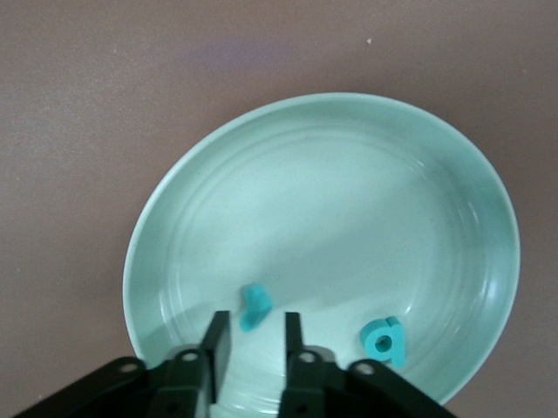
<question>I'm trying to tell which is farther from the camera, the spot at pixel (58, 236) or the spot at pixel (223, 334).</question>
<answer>the spot at pixel (58, 236)</answer>
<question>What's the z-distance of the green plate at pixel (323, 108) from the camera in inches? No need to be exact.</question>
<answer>6 in</answer>
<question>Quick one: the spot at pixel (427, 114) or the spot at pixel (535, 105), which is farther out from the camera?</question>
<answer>the spot at pixel (535, 105)</answer>
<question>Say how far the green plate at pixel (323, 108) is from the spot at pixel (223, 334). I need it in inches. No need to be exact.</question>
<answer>4 in</answer>
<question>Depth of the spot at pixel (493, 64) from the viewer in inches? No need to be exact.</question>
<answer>7 in</answer>
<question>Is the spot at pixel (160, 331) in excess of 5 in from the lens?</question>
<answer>yep</answer>
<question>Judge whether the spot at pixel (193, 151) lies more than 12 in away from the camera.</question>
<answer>nope</answer>
